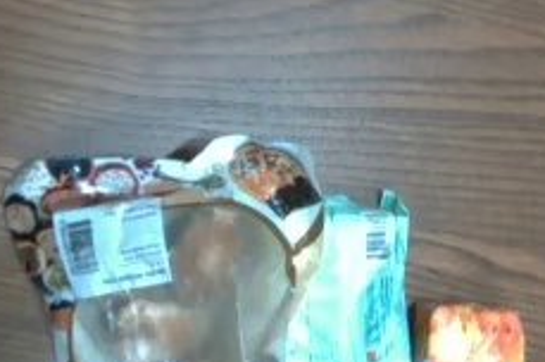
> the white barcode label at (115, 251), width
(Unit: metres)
0.046 metres
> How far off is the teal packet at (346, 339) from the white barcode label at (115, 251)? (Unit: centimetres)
12.2 centimetres
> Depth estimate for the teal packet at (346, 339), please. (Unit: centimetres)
37.4 centimetres
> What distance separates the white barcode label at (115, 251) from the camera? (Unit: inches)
13.3 inches
